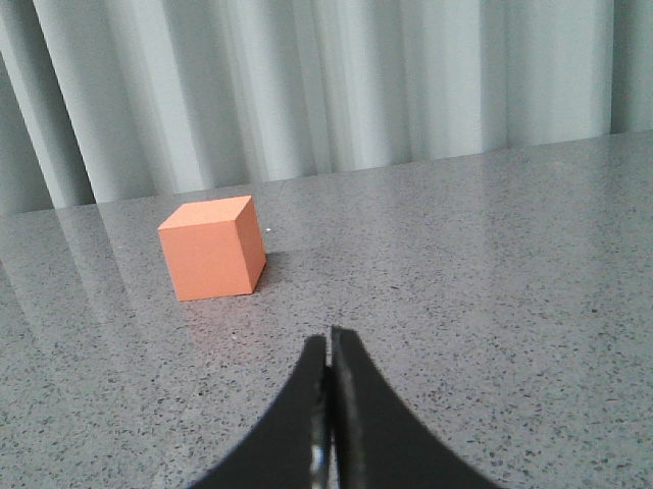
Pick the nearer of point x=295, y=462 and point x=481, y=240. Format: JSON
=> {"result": "point x=295, y=462"}
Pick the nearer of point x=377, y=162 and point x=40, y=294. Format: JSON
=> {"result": "point x=40, y=294"}
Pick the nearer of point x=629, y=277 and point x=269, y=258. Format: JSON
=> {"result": "point x=629, y=277"}
